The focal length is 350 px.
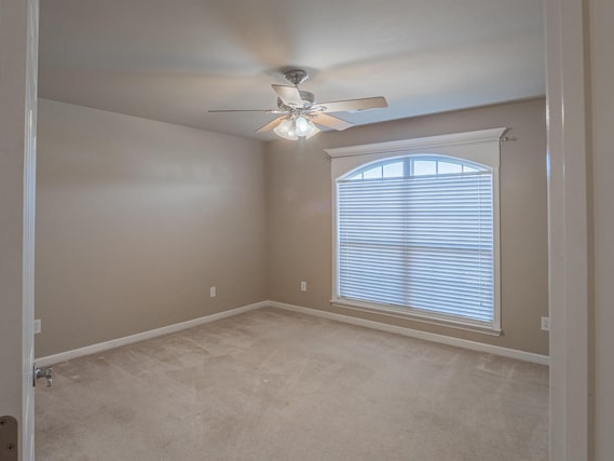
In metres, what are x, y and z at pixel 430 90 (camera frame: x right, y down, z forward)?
(1.05, -1.21, 3.05)

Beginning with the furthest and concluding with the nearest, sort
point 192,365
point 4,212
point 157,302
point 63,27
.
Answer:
point 157,302 → point 192,365 → point 63,27 → point 4,212

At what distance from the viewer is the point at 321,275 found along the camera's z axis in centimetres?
479

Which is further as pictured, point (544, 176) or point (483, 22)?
point (544, 176)

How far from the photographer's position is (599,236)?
0.56 meters

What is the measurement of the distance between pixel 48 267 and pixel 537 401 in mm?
4233

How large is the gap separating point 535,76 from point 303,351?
122 inches

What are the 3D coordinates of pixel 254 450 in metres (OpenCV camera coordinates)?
(-0.31, 1.29, 2.05)

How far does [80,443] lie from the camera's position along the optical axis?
6.84 feet

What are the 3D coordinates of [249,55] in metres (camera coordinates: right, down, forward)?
(-0.38, -1.16, 2.32)

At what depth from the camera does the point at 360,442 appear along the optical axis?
2.15 meters

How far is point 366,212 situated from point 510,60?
2.23 meters

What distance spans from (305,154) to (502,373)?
335cm

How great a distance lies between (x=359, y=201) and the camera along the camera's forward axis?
443cm

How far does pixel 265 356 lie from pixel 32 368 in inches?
107

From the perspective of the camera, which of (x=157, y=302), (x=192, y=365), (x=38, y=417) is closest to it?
(x=38, y=417)

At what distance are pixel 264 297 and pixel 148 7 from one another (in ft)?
13.7

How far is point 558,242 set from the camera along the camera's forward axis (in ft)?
2.01

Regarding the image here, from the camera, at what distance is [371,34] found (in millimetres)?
2092

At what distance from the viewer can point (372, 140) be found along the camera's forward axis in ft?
13.9

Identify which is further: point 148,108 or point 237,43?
point 148,108

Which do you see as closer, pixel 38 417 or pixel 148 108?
pixel 38 417

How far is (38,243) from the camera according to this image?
3.12 meters
